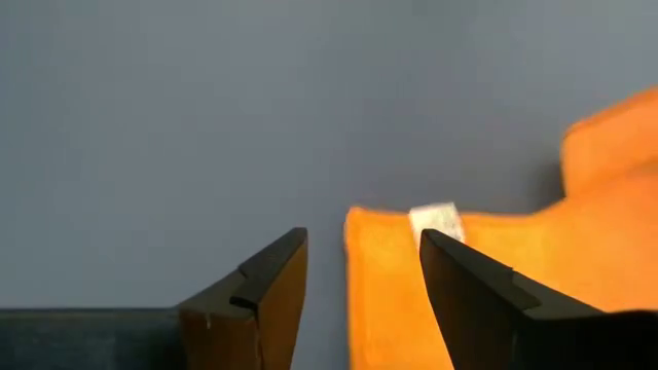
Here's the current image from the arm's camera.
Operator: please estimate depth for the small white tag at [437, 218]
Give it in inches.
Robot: 6.4in.
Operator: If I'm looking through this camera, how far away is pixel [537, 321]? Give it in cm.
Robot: 5.5cm.
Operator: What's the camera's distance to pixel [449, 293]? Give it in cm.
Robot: 8.4cm.
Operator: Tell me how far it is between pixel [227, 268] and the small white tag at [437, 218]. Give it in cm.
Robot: 10.0cm.
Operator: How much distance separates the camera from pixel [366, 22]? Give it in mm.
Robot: 242mm.
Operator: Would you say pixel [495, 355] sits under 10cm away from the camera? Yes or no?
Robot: Yes.
